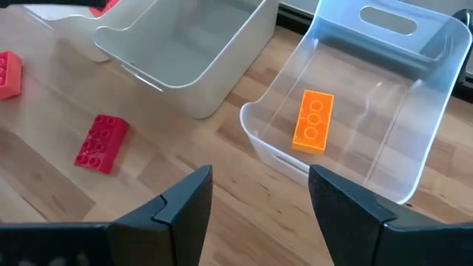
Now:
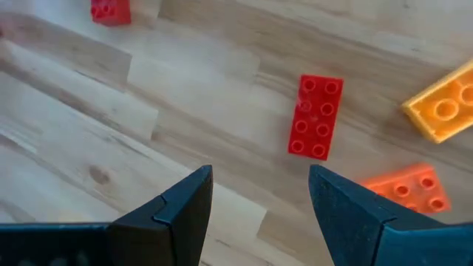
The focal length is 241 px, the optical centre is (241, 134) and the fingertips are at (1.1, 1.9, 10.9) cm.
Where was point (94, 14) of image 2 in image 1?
[80, 160]
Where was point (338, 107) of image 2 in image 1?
out of view
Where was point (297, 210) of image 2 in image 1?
out of view
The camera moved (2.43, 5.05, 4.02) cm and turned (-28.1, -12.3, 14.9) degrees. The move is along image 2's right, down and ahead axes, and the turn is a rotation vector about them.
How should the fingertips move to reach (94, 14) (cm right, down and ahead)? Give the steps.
Match in image 1: (80, 160)
Lens distortion: small
Corrected for the turn = (80, 160) rotated by (28.1, 12.3, -14.9) degrees = (139, 74)
Disparity in y = 74 − 14 = 60 px
Pixels from centre = 74 − 134 = -60 px
Depth = (focal length × move down − pixels from centre × move ahead) ÷ disparity = (241 × 5.05 − (-60) × 4.02) ÷ 60 = (1217.05 − (-241.2)) ÷ 60 = 1458.25 ÷ 60 = 24.3 cm
Right of the camera ≈ -15.1 cm
Down from the camera ≈ -12.3 cm
Offset = (right, down, depth) − fingertips = (-15.1, -12.3, 24.3) − (1.1, 1.9, 10.9) = (-16.2, -14.2, 13.4) cm
Is that point where the fingertips would close? no
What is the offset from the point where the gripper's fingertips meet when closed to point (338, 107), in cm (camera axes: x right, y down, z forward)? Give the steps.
Match in image 1: out of view, so can't triangulate
Estimated depth ≈ 20.1 cm
Right of the camera = (x − centre x) × depth ÷ focal length = (338 − 241) × 20.1 ÷ 241 = 8.1 cm
Down from the camera = (y − centre y) × depth ÷ focal length = (107 − 134) × 20.1 ÷ 241 = -2.3 cm
Offset = (right, down, depth) − fingertips = (8.1, -2.3, 20.1) − (1.1, 1.9, 10.9) = (7.0, -4.2, 9.2) cm
Is that point where the fingertips would close? no
